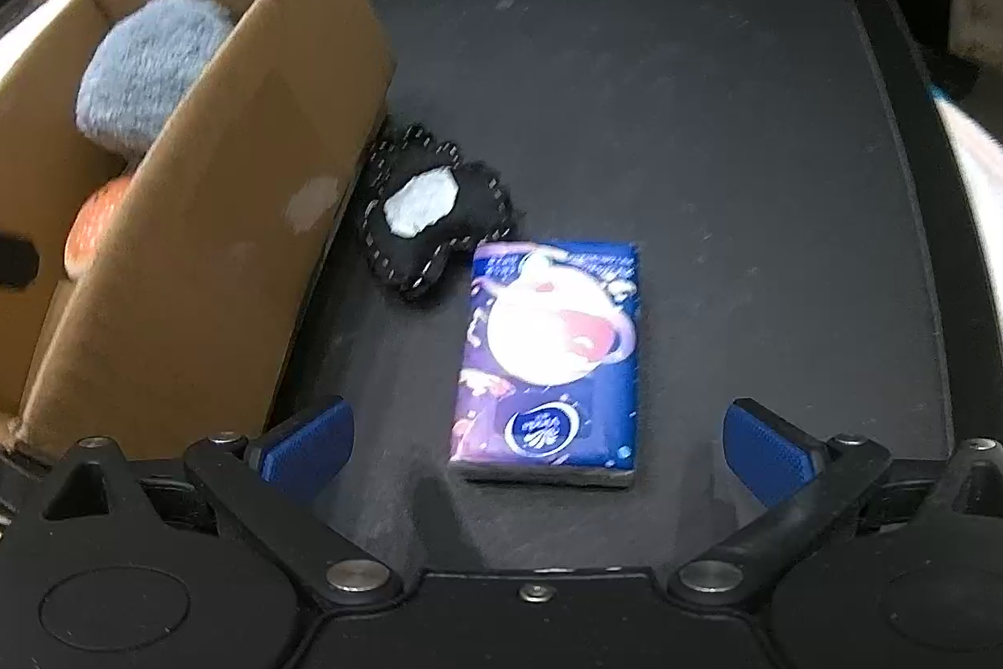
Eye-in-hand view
1. Using the usual image convention with the origin at the top-left corner, which has a smaller row index: the blue tissue pack or the black stitched plush?
the black stitched plush
2. Of the two sideways gaps around the black tray seen at [723, 113], is the gap to the left border the smaller one?
no
3. If each half of the frame held a separate inventory, which half's inventory, left or right, would be missing the black tray seen at [723, 113]?
left
4. Suppose the photo is turned upside down. Does the black stitched plush end up nearer the bottom than the blue tissue pack?
yes
